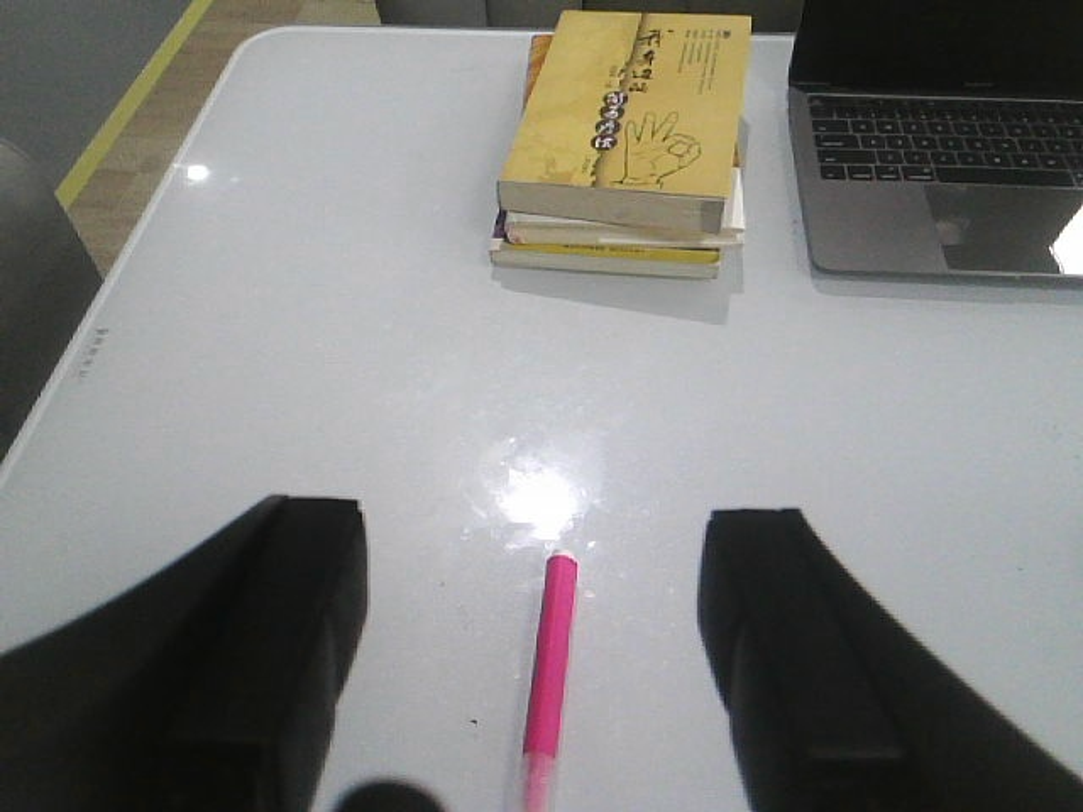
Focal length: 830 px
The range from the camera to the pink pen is 36.6 centimeters.
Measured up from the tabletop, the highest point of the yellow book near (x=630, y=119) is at 6.9 centimeters.
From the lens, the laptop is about 62.3 centimeters away.
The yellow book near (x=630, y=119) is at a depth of 55.8 centimeters.
